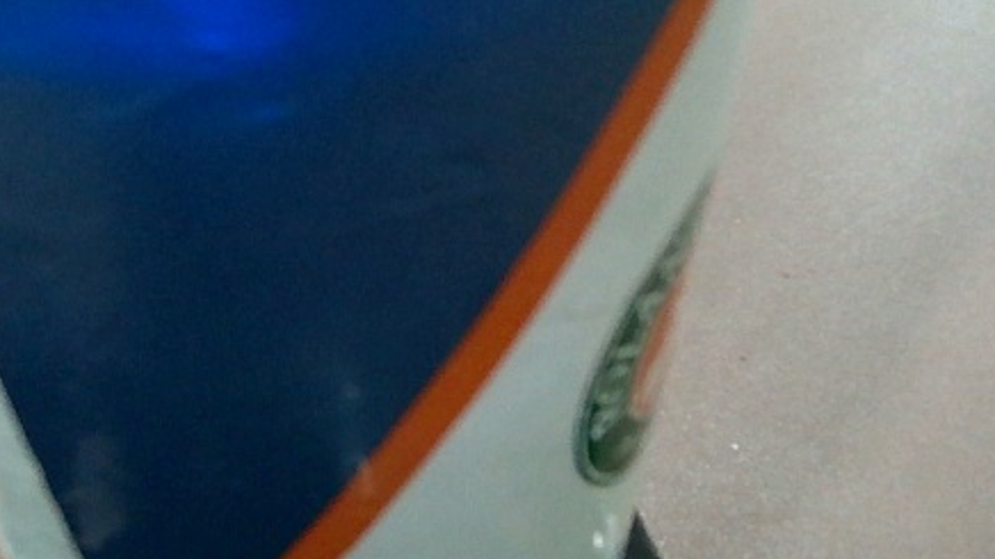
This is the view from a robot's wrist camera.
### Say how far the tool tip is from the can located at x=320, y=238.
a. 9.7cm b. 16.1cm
a

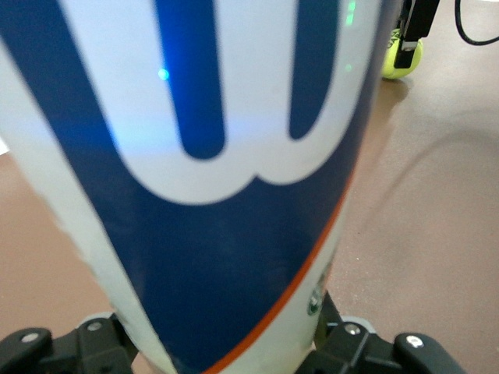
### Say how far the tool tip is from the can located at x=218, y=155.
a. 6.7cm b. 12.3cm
b

